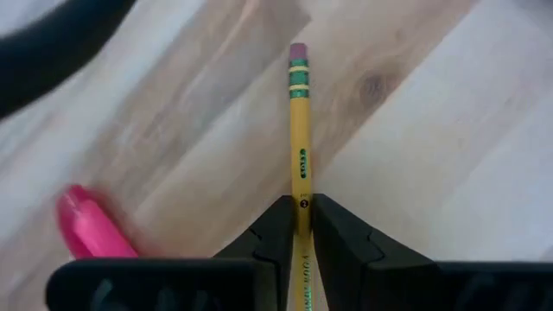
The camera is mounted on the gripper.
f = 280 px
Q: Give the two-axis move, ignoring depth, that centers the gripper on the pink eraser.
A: Left by 0 in and up by 2 in
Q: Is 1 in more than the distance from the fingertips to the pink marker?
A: No
